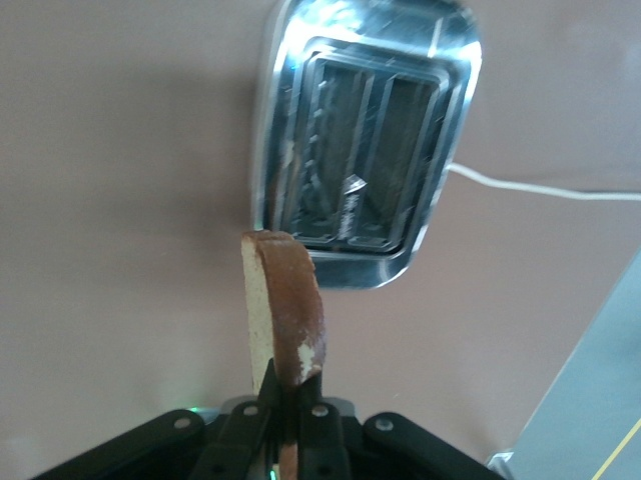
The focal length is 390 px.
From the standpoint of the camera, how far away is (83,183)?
450 mm

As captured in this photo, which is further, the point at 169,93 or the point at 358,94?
the point at 169,93

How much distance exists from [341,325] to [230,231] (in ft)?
0.797

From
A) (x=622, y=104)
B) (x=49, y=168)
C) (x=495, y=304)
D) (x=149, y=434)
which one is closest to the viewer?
(x=149, y=434)

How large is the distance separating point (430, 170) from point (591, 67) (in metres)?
0.348

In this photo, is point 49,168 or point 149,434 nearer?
point 149,434

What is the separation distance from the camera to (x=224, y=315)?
57.8 centimetres

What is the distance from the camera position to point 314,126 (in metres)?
0.293

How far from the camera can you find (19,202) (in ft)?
1.466

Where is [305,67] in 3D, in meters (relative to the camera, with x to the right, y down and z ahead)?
(-0.012, -0.121, 0.267)

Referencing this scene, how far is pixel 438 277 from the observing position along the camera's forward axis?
617mm

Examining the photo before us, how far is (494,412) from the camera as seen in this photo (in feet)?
2.733

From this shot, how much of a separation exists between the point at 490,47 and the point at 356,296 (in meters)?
0.381

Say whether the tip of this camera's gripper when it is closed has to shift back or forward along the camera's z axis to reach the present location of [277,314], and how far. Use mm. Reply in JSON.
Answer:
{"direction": "back", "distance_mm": 27}

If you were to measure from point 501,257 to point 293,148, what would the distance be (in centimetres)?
45.8

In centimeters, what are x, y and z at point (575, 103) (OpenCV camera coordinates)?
(33.7, -18.5, 51.2)

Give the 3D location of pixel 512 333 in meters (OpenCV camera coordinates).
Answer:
(0.351, 0.171, 0.715)

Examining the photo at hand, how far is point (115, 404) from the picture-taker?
2.055 ft

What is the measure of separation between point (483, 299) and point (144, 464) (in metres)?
0.650

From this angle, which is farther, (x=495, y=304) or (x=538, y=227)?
(x=495, y=304)

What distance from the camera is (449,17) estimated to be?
10.44 inches

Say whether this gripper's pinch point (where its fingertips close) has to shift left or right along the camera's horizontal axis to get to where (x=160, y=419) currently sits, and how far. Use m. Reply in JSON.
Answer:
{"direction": "left", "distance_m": 0.037}

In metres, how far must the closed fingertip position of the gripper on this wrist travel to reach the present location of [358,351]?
0.524

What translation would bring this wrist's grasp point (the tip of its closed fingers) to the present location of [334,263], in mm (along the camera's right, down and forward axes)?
(21, -40, 184)

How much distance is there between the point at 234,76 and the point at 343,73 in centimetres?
19.5

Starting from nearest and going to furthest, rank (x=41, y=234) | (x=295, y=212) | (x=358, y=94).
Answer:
1. (x=358, y=94)
2. (x=295, y=212)
3. (x=41, y=234)

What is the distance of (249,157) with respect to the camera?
470 mm
